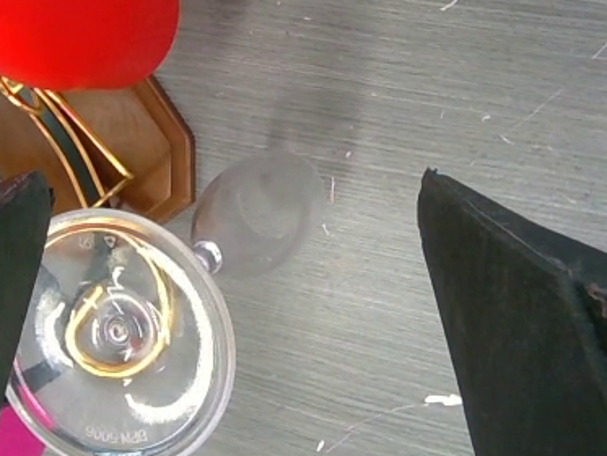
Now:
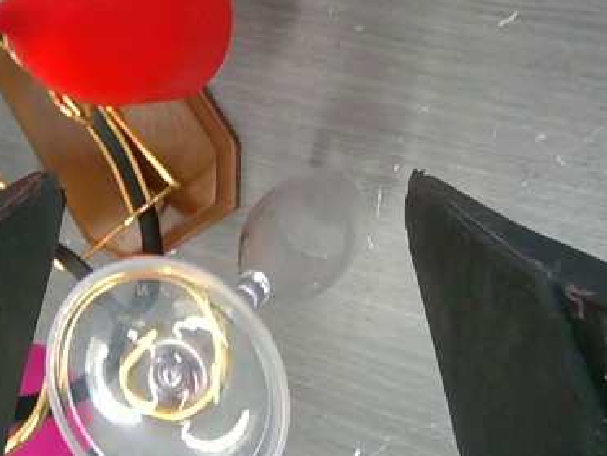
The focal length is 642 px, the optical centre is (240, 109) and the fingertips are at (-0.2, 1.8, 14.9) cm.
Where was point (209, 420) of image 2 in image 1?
[156, 374]
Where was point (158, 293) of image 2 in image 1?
[104, 246]
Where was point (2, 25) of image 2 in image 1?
out of view
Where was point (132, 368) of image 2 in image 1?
[79, 325]
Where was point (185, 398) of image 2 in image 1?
[131, 355]
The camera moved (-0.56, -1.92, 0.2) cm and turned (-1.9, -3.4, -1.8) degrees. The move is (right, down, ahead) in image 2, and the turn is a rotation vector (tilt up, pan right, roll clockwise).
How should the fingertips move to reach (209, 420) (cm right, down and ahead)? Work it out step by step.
In image 1: (156, 374)
Lens distortion: small
With the camera's turn undone = (156, 374) rotated by (1.9, 3.4, 1.8) degrees = (188, 346)
Parallax in y = 346 - 420 = -74 px
Pixels from centre = 346 - 109 = 237 px
Depth = (focal length * move down - pixels from centre * move ahead) / parallax = (642 * (-1.92) - 237 * 0.2) / (-74) = (-1232.64 - 47.4) / (-74) = -1280.04 / (-74) = 17.3 cm
Right of the camera = (x - centre x) * depth / focal length = (209 - 240) * 17.3 / 642 = -0.8 cm
Down from the camera = (y - centre y) * depth / focal length = (420 - 109) * 17.3 / 642 = 8.4 cm
Offset = (right, down, depth) - fingertips = (-0.8, 8.4, 17.3) - (-0.2, 1.8, 14.9) = (-0.6, 6.6, 2.4) cm
If I closed now, would that point be between the fingertips? no
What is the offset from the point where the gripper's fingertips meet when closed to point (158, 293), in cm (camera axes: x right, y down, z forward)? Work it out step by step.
In image 1: (104, 246)
Lens distortion: small
With the camera's turn undone = (104, 246) rotated by (1.9, 3.4, 1.8) degrees = (140, 219)
Parallax in y = 219 - 293 = -74 px
Pixels from centre = 219 - 109 = 110 px
Depth = (focal length * move down - pixels from centre * move ahead) / parallax = (642 * (-1.92) - 110 * 0.2) / (-74) = (-1232.64 - 22) / (-74) = -1254.64 / (-74) = 17.0 cm
Right of the camera = (x - centre x) * depth / focal length = (158 - 240) * 17.0 / 642 = -2.2 cm
Down from the camera = (y - centre y) * depth / focal length = (293 - 109) * 17.0 / 642 = 4.9 cm
Offset = (right, down, depth) - fingertips = (-2.2, 4.9, 17.0) - (-0.2, 1.8, 14.9) = (-2.0, 3.1, 2.1) cm
If I closed now, would that point be between the fingertips? no
